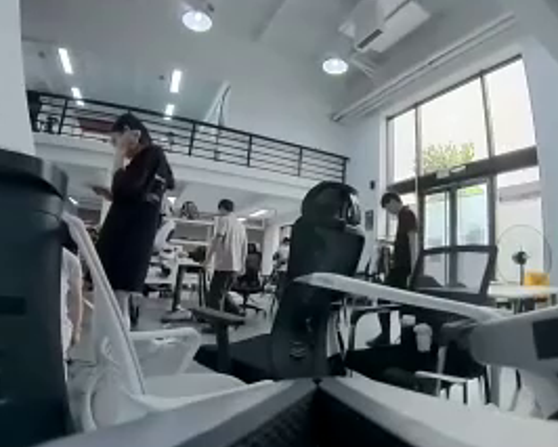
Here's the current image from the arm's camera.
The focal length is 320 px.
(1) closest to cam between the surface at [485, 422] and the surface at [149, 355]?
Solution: The surface at [485, 422] is nearer the lens.
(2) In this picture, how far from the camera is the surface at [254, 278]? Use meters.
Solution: Its depth is about 5.23 m.
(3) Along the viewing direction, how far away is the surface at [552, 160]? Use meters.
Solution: The surface at [552, 160] sits about 3.13 m away.
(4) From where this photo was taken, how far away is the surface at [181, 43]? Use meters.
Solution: It's roughly 5.15 m from the lens.
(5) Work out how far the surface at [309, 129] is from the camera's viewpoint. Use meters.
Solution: I'd say 6.36 m.
